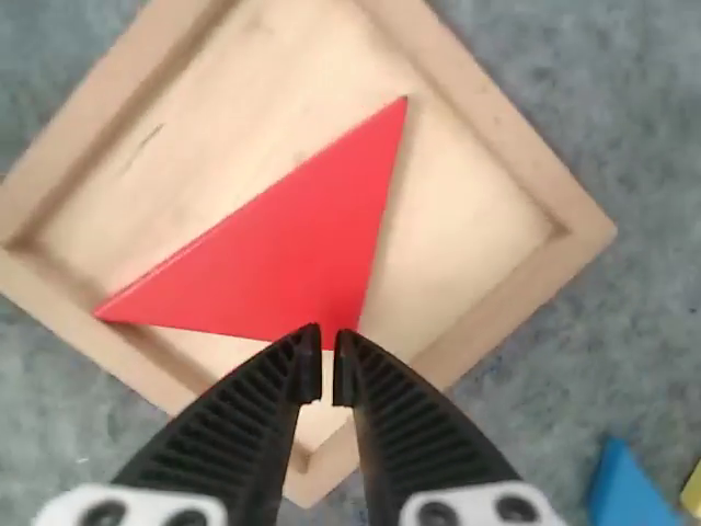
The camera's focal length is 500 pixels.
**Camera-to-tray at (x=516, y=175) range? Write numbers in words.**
thirteen centimetres

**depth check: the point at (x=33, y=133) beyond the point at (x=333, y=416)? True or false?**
false

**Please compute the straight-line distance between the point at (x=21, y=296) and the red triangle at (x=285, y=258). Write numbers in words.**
seven centimetres

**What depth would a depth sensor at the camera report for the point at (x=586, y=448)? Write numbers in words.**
seventeen centimetres

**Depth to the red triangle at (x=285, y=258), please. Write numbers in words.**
fourteen centimetres

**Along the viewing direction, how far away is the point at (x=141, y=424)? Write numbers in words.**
fifteen centimetres

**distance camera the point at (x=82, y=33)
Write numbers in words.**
twelve centimetres

